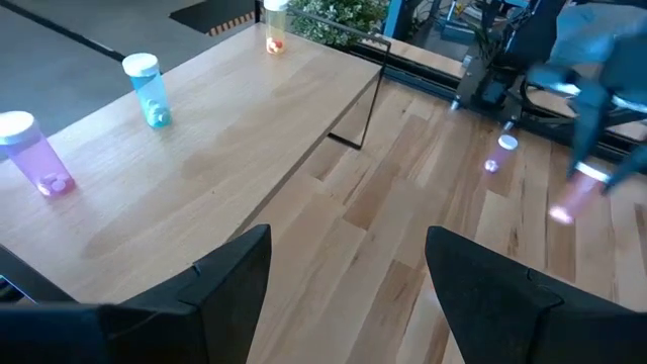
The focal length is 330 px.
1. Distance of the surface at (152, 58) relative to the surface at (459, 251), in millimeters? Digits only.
288
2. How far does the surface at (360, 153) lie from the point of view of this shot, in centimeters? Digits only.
53.1
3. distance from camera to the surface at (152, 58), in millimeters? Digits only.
273
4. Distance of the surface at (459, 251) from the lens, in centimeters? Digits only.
8.6
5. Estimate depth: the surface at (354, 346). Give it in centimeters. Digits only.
33.6
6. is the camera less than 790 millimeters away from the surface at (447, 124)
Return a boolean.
true
